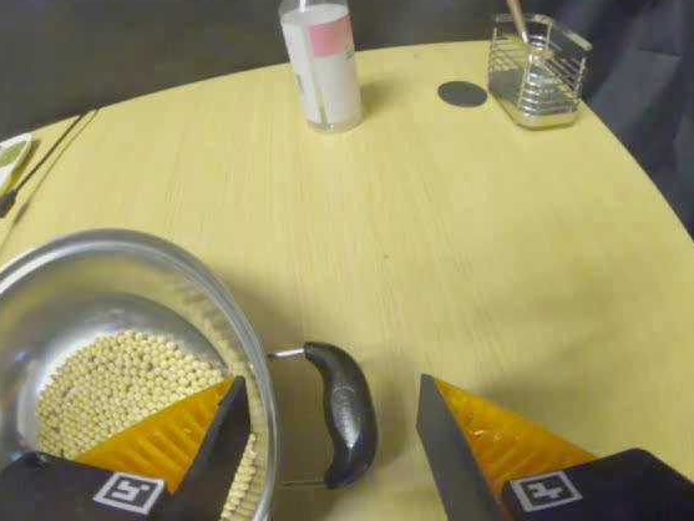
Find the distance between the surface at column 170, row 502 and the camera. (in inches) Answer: ~2.7 inches
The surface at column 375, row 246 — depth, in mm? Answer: ~297 millimeters
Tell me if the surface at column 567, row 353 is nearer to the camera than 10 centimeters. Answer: no
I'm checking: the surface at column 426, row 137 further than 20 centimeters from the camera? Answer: yes
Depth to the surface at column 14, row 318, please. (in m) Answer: ~0.223 meters
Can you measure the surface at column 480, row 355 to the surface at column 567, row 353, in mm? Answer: ~61 millimeters
